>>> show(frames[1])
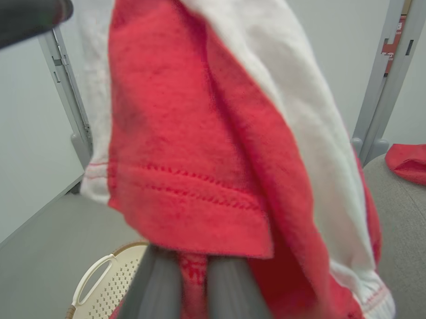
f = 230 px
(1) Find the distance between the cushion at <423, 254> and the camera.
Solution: Around 11.3 inches
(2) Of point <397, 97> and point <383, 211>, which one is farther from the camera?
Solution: Point <397, 97>
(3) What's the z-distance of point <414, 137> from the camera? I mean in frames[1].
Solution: Around 26.5 inches
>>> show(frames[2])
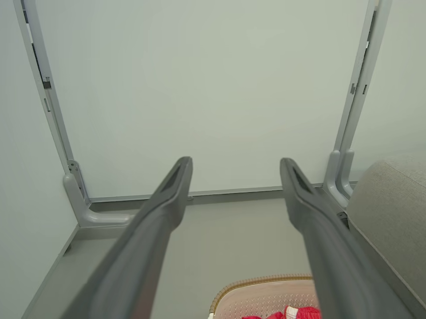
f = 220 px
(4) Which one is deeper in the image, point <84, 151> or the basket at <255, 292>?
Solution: Point <84, 151>
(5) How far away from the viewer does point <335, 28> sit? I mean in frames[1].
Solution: Around 23.1 inches
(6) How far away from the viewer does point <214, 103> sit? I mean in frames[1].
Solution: Around 2.9 inches
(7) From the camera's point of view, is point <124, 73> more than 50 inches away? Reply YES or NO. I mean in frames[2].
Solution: NO
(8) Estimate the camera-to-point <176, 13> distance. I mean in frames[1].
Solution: Around 2.9 inches
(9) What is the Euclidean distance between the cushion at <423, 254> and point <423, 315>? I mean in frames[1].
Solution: Around 2.7 inches
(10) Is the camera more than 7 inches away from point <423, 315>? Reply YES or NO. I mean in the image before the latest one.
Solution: YES
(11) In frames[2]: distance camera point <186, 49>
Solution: Around 24.6 inches
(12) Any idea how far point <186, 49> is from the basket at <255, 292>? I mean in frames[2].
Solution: Around 25.6 inches
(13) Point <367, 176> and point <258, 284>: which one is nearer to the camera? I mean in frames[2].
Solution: Point <258, 284>
